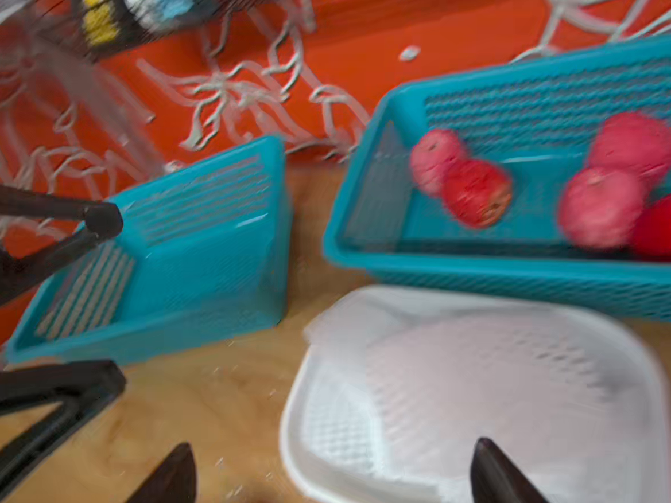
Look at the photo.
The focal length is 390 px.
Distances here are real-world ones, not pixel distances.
The distance separating point (660, 87) and point (647, 62) is roughly 0.028 meters.
The depth of point (259, 184) is 0.578 meters.
Between point (660, 87) and point (376, 45), the one that lies farther from the camera is point (376, 45).
Depth-wise, point (286, 347) exceeds point (564, 252) by 0.068 meters.
The estimated depth of point (650, 415) from the camera is 0.231 meters.
From where the picture was taken, point (647, 62) is about 0.362 meters away.
The straight-line distance between point (650, 415) and point (376, 45) is 0.437 meters.
